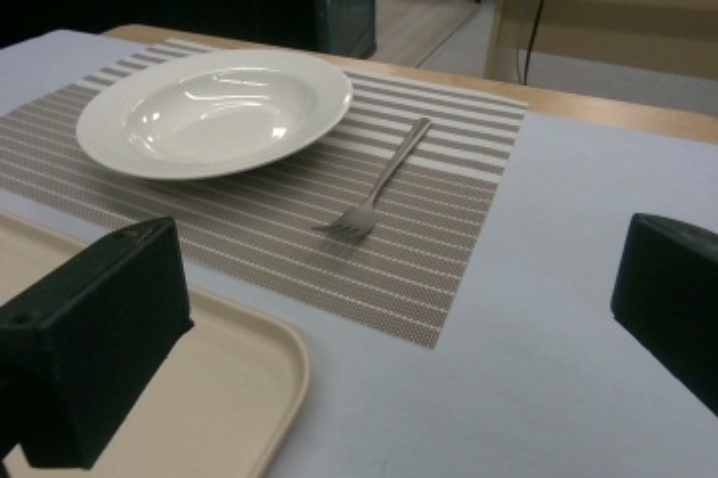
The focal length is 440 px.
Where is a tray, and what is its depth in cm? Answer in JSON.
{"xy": [208, 423], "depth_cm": 19.1}
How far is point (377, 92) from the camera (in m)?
0.432
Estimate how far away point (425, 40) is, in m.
2.435
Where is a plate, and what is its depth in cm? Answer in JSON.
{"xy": [218, 112], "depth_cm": 39.0}
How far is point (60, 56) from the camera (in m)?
0.515
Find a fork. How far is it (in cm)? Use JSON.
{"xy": [352, 224], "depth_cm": 28.9}
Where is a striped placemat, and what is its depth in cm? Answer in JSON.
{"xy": [381, 281], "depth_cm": 25.3}
